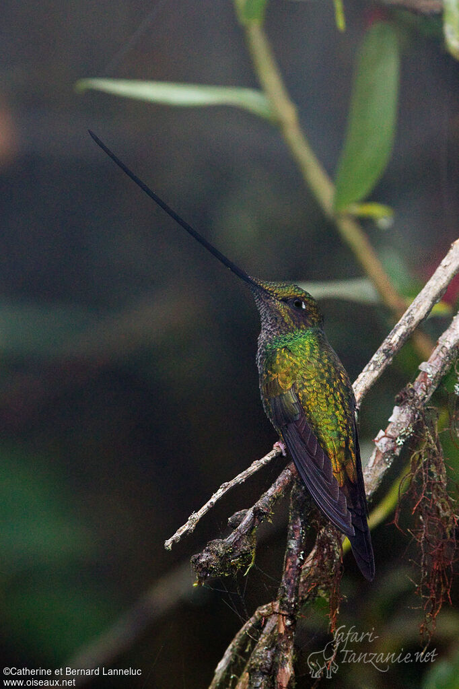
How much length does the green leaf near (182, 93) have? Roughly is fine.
3 in or so.
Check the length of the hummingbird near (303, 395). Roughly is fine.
I'd put the hummingbird near (303, 395) at 9 in.
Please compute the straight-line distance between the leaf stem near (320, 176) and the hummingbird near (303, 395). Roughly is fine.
Roughly 4 in in a straight line.
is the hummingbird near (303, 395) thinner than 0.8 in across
nope
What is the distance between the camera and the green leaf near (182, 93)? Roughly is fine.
13 in or so.
